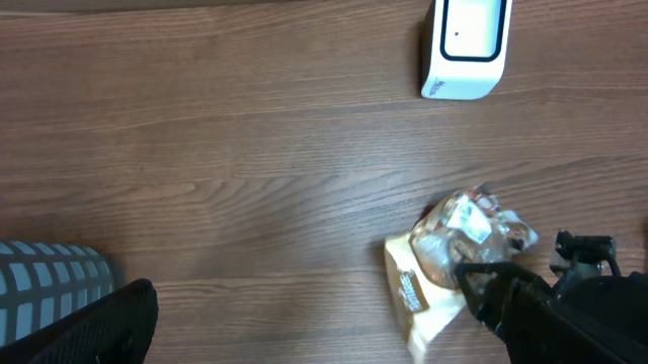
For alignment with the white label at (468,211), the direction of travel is right.
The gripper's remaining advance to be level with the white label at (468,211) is twenty-three centimetres.
